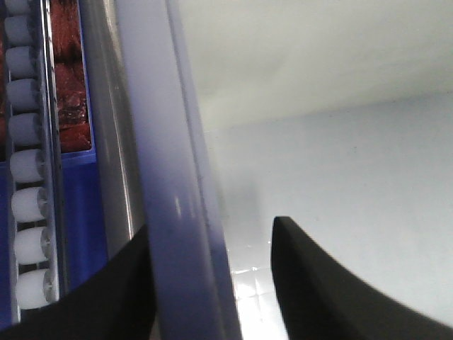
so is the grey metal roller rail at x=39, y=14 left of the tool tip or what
Yes.

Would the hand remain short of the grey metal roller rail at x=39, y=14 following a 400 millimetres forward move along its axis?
No.

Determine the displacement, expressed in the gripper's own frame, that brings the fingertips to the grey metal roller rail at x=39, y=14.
Left: 180 millimetres, up: 72 millimetres and forward: 295 millimetres.

